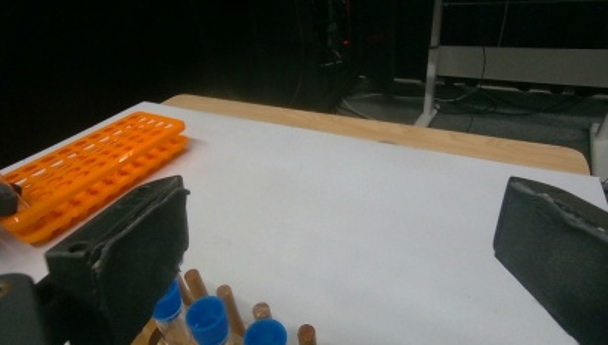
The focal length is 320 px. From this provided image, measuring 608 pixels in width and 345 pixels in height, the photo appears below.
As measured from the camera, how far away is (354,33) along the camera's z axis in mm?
2078

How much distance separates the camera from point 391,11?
5.009 ft

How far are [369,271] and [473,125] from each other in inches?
64.60

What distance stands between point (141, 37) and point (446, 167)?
142.5 cm

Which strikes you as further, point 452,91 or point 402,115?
point 452,91

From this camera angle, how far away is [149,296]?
0.072 metres

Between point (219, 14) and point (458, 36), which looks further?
point (458, 36)

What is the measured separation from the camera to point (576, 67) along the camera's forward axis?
1344mm

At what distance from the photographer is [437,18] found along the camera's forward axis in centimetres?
146.1

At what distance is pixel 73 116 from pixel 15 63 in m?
0.224

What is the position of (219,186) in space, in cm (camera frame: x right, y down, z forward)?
(-11.1, 1.8, 42.4)

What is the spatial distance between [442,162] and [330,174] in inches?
5.60

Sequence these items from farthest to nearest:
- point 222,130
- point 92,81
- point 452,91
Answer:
point 452,91 → point 92,81 → point 222,130

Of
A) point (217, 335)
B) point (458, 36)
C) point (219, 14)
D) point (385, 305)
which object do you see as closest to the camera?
point (217, 335)

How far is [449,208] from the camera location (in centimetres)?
34.0

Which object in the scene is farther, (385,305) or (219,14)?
(219,14)

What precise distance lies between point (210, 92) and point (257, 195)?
1528 millimetres

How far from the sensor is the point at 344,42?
2114mm

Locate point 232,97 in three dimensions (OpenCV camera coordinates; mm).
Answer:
(-396, -418, 1799)

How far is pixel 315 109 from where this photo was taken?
5.954 feet

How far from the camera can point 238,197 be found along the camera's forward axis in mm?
402

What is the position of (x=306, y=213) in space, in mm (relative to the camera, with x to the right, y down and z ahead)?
(4, 46, 363)

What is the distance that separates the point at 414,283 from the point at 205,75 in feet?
5.577
